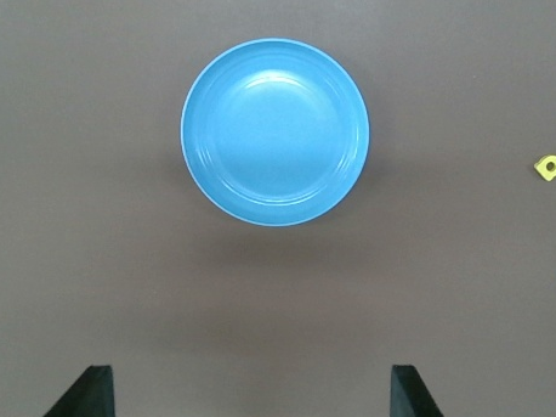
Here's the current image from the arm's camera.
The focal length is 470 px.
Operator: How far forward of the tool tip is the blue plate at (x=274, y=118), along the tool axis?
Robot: 35.2 centimetres
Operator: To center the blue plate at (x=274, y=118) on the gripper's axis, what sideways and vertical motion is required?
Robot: right by 0.1 centimetres / up by 11.6 centimetres
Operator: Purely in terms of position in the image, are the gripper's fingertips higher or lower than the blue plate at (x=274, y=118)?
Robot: lower
